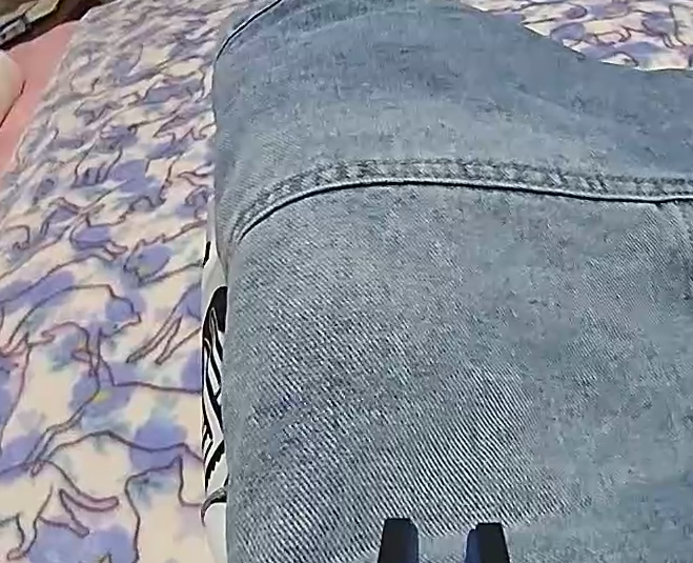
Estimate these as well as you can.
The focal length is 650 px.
Question: From this vantage point, how far off is point 235,168?
Answer: Maybe 7.5 in.

Question: At what distance from the camera does point 100,543 appear?
Answer: 13.4 in, roughly.

Question: Point 165,292 and point 433,224: which is further from the camera?
Answer: It's point 165,292.

Question: How far are point 523,60 and point 165,292 from each other?
Answer: 13.1 in or so.

